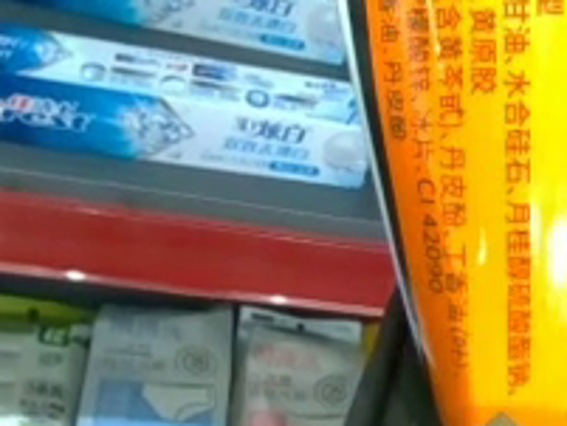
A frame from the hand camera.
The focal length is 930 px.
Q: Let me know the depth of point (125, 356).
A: Point (125, 356) sits about 0.817 metres away.
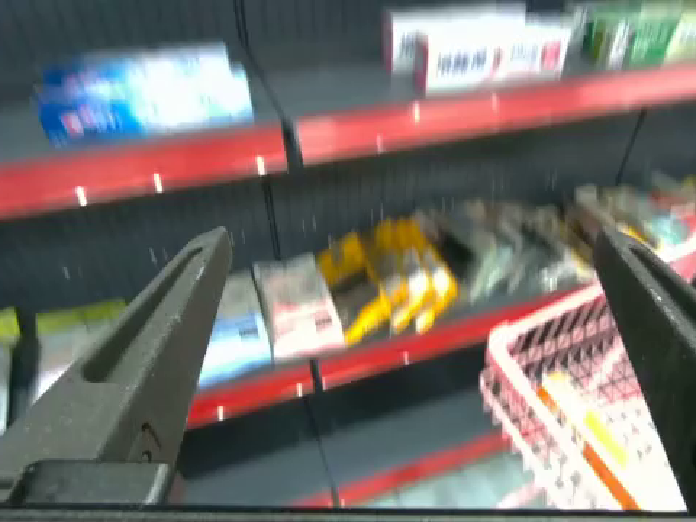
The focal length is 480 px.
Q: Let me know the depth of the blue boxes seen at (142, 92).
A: The blue boxes seen at (142, 92) sits about 0.488 metres away.
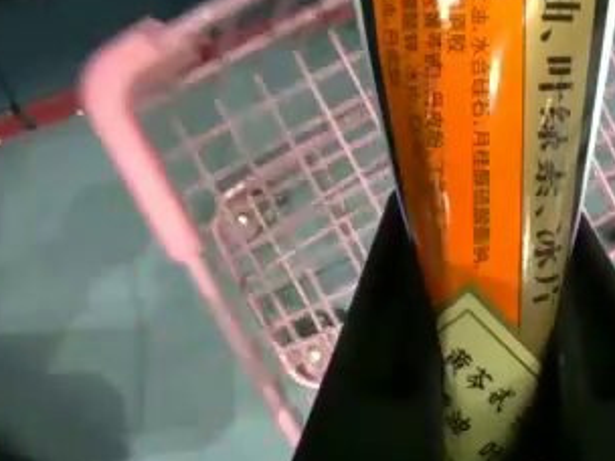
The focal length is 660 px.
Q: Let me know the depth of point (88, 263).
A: Point (88, 263) sits about 0.915 metres away.
